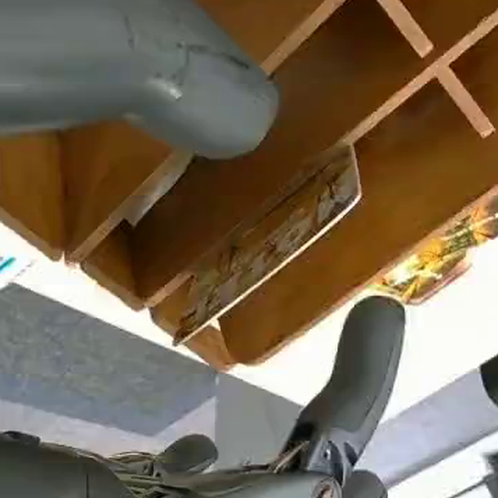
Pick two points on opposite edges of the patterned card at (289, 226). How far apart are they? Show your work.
True size: about 5.5 cm
Endpoints: (185, 310), (358, 171)
Apparent size = sqrt((358 - 185)^2 + (310 - 171)^2) = 222 px
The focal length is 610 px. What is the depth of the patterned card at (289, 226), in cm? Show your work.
Distance from the camera = focal length * true size / apparent size = 610 * 5.5 / 222 = 15.1 cm
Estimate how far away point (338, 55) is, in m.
0.161
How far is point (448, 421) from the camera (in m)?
2.912
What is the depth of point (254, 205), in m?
0.161
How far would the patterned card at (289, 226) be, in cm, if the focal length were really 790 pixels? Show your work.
Distance from the camera = focal length * true size / apparent size = 790 * 5.5 / 222 = 19.6 cm
